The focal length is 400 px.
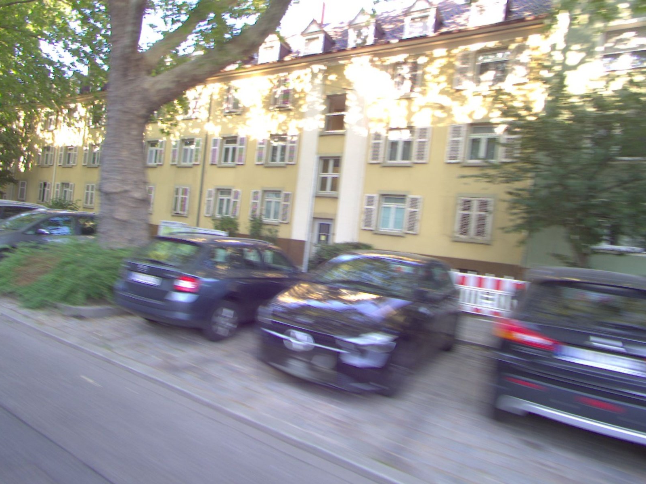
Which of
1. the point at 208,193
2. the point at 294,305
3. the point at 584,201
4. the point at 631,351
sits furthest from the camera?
the point at 208,193

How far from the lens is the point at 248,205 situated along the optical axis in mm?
21822

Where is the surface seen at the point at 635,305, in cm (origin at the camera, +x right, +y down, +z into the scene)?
(288, 57, 374)

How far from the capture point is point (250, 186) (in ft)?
71.4

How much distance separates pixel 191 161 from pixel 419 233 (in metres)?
15.1

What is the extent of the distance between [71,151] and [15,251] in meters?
29.1

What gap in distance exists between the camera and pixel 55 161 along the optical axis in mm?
32058

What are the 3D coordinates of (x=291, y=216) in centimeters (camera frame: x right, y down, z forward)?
(-160, -123, 2035)

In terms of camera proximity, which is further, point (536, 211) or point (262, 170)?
point (262, 170)

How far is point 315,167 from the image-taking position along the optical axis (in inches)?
773

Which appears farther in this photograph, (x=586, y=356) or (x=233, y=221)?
(x=233, y=221)

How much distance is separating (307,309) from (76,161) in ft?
108

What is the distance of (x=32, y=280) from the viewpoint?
6718 mm

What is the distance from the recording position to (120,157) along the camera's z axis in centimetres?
835

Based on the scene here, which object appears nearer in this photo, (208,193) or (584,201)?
(584,201)

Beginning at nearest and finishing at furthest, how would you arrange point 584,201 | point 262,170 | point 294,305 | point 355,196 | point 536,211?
1. point 294,305
2. point 584,201
3. point 536,211
4. point 355,196
5. point 262,170

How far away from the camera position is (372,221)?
18.1 m

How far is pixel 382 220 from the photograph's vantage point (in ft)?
59.4

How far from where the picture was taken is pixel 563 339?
3418mm

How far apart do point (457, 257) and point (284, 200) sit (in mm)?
9027

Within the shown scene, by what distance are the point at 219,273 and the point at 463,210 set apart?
12835 mm

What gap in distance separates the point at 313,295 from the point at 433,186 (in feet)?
43.3

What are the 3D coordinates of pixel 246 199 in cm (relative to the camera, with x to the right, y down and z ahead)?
(-422, -227, 2192)
